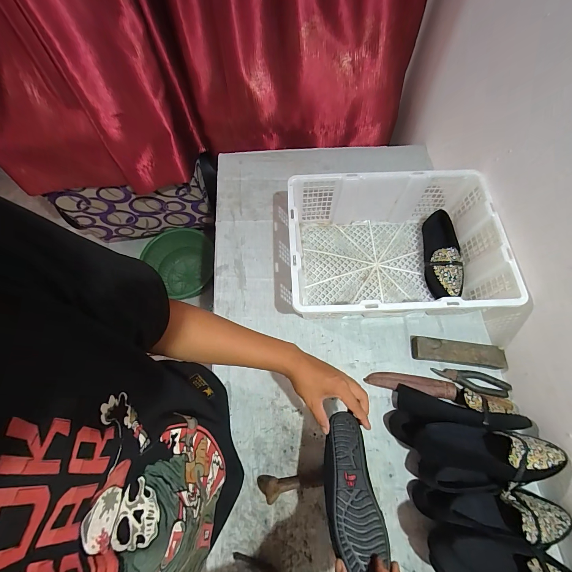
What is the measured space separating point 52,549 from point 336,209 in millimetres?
771

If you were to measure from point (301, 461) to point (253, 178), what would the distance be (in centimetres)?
78.5

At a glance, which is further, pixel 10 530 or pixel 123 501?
pixel 123 501

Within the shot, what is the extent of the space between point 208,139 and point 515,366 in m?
1.204

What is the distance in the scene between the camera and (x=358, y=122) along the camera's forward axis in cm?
96.1

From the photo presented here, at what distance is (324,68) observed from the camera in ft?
2.734

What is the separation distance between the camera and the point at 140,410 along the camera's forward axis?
266mm

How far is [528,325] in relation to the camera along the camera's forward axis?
58.2cm

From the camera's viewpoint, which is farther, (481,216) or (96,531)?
(481,216)

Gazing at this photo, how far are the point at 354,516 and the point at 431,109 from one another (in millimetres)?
1169

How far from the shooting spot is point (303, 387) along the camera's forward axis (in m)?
0.483

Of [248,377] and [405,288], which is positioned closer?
[248,377]

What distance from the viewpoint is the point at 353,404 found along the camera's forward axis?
479 millimetres

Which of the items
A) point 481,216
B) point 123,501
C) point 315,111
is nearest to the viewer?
point 123,501

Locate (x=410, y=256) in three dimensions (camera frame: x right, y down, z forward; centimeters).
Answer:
(33.9, -7.9, 77.8)

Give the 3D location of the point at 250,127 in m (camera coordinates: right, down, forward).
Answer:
(-0.125, -0.566, 1.019)

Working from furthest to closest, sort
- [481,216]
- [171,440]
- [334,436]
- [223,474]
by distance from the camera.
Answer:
[481,216] > [334,436] > [223,474] > [171,440]

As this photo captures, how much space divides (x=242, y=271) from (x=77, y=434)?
1.960ft

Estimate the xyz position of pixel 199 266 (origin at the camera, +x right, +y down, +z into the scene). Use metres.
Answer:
(-0.486, -0.112, 1.601)

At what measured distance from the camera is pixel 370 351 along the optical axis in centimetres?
69.4

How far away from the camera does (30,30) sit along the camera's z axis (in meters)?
0.712

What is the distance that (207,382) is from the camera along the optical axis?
542mm

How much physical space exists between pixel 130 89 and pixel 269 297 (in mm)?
751
